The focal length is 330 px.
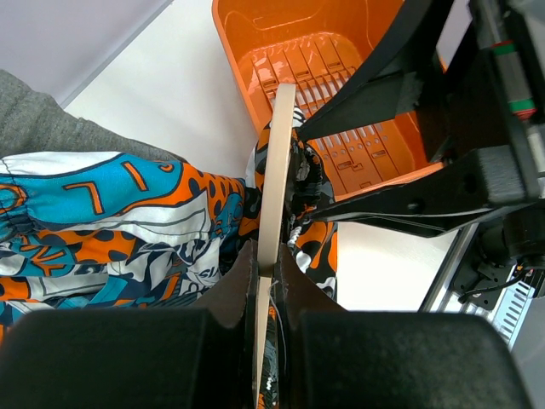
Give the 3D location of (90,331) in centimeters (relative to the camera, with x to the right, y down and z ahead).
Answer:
(-1.8, 1.2, 3.3)

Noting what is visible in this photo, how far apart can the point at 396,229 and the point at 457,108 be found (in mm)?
81

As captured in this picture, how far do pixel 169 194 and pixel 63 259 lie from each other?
86 millimetres

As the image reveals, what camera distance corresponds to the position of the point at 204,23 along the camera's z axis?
0.673m

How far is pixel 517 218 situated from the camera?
0.436 metres

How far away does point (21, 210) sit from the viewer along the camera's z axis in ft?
0.508

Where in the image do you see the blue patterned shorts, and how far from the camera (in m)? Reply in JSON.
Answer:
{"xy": [94, 213], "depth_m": 0.163}

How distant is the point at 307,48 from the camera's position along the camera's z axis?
624 mm

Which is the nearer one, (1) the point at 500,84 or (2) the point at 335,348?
(2) the point at 335,348

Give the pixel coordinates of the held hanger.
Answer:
[274, 162]

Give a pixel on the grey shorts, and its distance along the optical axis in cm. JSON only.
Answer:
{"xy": [38, 120], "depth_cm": 18.3}

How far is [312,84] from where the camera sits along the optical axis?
61.0cm

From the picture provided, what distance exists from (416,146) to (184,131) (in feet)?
1.338

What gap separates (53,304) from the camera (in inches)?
10.42

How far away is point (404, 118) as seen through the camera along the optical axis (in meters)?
0.566

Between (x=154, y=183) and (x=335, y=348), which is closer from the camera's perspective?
(x=335, y=348)

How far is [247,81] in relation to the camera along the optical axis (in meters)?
0.610

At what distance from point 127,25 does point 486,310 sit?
0.824m

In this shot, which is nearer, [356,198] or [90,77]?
[356,198]

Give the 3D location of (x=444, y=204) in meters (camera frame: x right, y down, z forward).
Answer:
(0.074, -0.002, 0.143)
